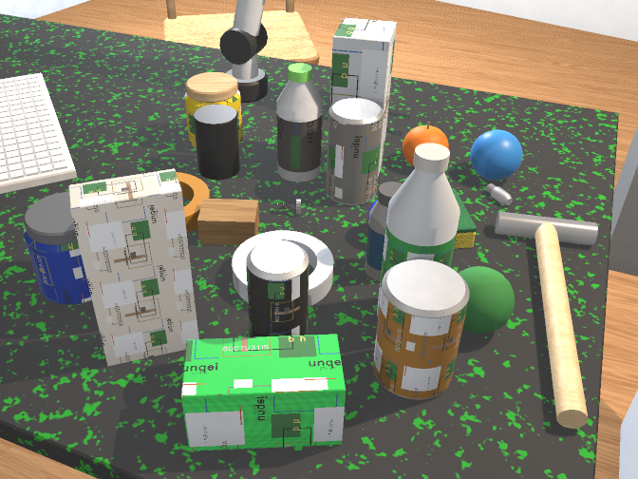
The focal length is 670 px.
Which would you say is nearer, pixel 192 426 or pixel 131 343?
pixel 192 426

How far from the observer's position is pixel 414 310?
0.552 m

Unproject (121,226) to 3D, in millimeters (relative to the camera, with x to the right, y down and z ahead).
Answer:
(-164, -11, 548)

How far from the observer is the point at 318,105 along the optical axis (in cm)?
85.4

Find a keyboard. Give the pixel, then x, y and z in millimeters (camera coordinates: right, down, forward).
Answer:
(14, 136), at (-446, -151, 959)

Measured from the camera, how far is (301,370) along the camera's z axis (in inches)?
21.46

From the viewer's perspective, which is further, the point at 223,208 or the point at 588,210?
the point at 588,210

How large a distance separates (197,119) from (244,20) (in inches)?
9.60

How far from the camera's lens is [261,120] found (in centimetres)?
104.8

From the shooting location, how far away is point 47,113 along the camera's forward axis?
3.332 ft

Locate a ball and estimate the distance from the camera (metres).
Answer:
(496, 155), 0.876 metres

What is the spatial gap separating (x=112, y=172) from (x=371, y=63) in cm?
38.4

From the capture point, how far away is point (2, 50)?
1.258m

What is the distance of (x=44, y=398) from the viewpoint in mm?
601

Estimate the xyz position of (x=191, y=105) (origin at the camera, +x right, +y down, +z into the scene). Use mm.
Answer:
(-177, -187, 922)

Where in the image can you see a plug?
(499, 194)

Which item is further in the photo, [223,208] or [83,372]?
[223,208]

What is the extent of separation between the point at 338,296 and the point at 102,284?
0.258 meters

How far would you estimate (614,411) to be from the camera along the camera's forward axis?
1497mm

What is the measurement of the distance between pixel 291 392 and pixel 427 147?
0.241 meters

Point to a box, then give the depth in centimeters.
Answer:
[137, 263], 57.5 centimeters
